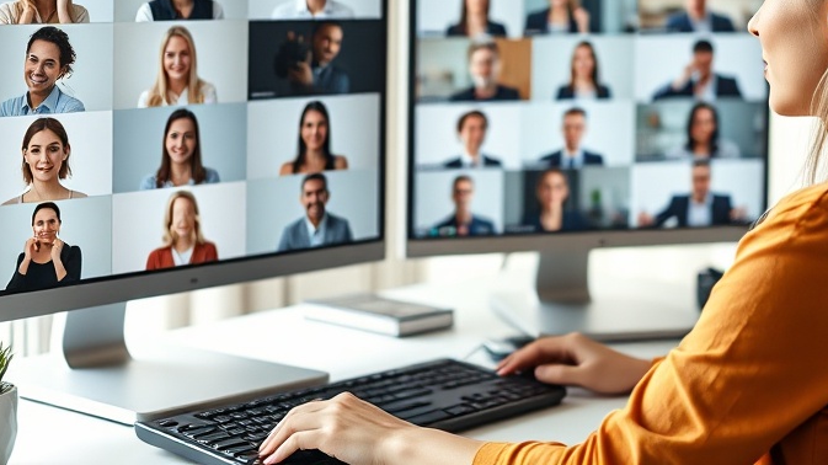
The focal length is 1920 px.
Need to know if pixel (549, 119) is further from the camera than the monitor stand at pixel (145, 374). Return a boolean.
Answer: True
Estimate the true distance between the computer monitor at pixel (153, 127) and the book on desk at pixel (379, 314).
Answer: 0.40 metres
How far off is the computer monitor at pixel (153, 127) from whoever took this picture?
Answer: 1.75 metres
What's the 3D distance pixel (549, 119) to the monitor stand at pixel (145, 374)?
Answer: 0.54 metres
